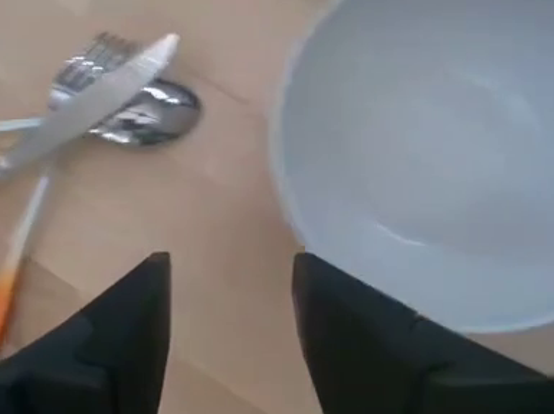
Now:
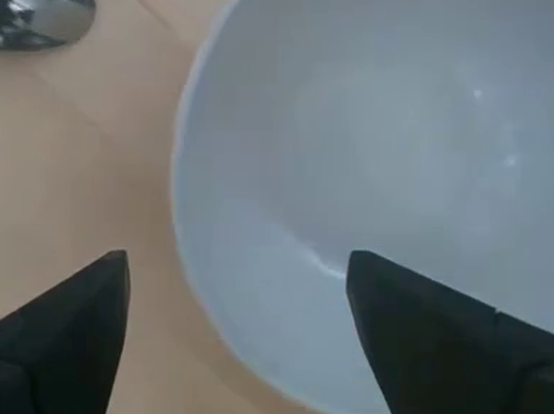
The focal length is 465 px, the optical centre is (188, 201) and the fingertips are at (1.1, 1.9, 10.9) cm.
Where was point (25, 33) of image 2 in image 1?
[153, 133]
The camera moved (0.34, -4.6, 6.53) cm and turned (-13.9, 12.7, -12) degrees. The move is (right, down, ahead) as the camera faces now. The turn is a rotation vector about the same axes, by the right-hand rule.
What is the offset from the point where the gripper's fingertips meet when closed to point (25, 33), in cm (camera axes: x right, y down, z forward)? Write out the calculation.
In image 1: (153, 133)
Lens distortion: small
Without the rotation = (153, 133) rotated by (13.9, -12.7, 12) degrees = (69, -12)
Parallax in y = -12 - 33 = -45 px
Pixels from centre = -12 - 201 = -213 px
Depth = (focal length * move down - pixels from centre * move ahead) / parallax = (465 * (-4.6) - (-213) * 6.53) / (-45) = (-2139 - (-1390.89)) / (-45) = -748.11 / (-45) = 16.6 cm
Right of the camera = (x - centre x) * depth / focal length = (25 - 188) * 16.6 / 465 = -5.8 cm
Down from the camera = (y - centre y) * depth / focal length = (33 - 201) * 16.6 / 465 = -6.0 cm
Offset = (right, down, depth) - fingertips = (-5.8, -6.0, 16.6) - (1.1, 1.9, 10.9) = (-6.9, -7.9, 5.7) cm
Would closing now pinch that exact spot? no
